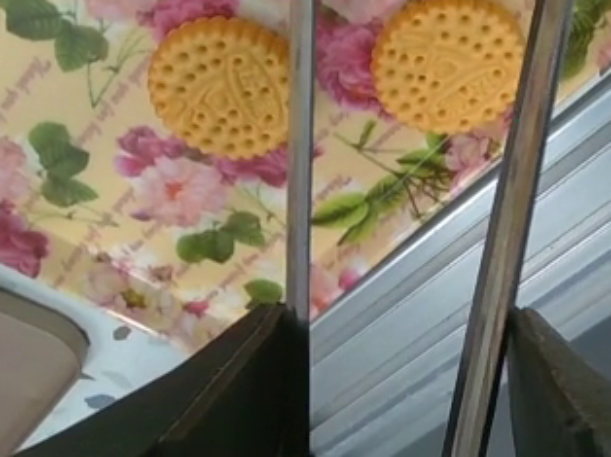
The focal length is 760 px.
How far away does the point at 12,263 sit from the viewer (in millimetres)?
292

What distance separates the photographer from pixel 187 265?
306mm

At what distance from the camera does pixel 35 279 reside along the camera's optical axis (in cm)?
29.6

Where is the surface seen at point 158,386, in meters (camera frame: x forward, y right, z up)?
(0.105, -0.019, -0.020)

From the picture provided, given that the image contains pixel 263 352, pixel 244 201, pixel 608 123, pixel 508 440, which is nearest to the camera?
pixel 263 352

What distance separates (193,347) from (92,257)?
0.052 meters

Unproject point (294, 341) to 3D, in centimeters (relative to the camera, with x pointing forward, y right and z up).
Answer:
(14.7, -0.2, -2.1)

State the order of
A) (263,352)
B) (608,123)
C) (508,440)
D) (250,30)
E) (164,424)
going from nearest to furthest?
(164,424), (263,352), (250,30), (608,123), (508,440)

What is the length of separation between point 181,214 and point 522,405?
19.1 cm

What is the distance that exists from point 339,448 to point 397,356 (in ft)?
0.240

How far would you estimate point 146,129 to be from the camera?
264mm

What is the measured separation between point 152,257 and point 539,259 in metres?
0.150

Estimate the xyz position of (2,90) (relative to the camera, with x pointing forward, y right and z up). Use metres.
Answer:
(0.259, -0.095, 0.044)

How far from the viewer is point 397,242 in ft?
0.897

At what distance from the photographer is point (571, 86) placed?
0.740 ft

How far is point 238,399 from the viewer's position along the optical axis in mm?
106

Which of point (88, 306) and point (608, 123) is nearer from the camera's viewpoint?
point (608, 123)

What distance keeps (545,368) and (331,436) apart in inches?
11.26

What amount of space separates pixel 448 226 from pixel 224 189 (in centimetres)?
8.4

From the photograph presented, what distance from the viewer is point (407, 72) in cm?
22.8

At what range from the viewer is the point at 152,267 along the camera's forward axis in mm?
308

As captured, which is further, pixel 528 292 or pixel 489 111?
pixel 528 292
